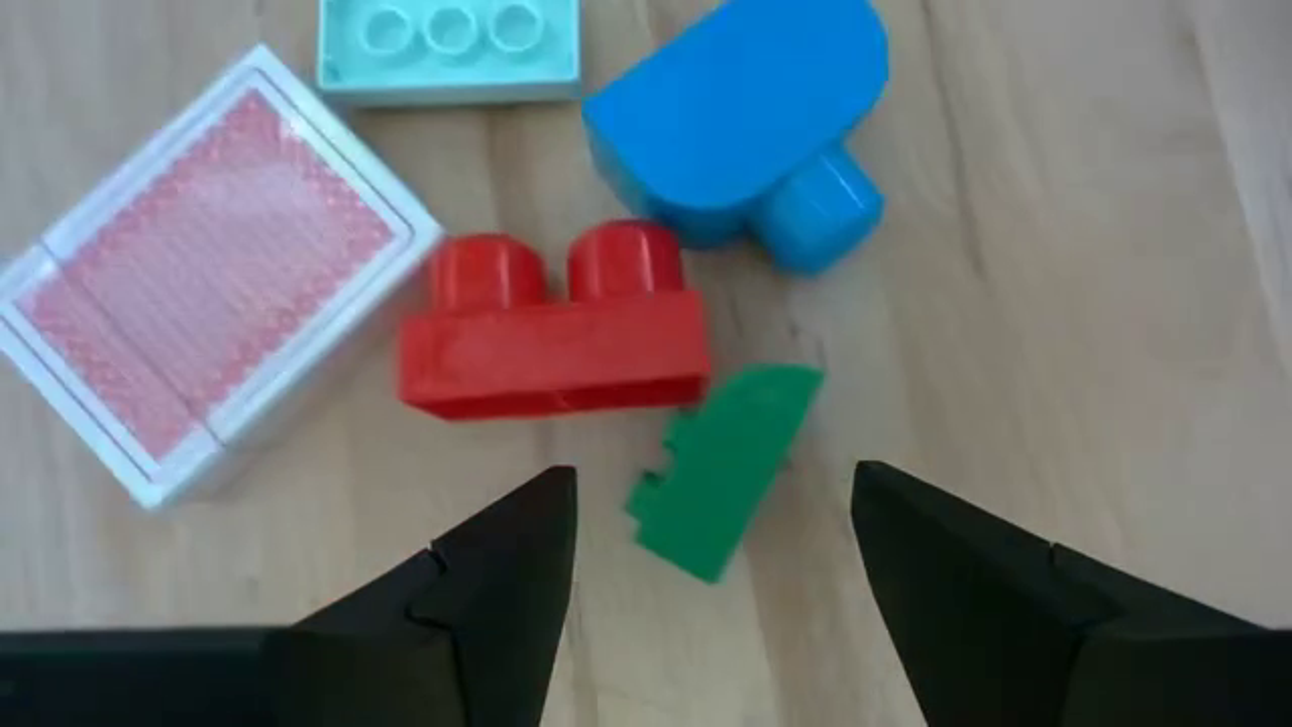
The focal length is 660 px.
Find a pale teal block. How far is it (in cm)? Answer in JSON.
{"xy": [449, 47], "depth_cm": 15.9}
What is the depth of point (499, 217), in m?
0.166
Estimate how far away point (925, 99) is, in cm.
16.8
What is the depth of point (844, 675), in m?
0.154
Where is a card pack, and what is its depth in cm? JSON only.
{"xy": [204, 265], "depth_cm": 14.8}
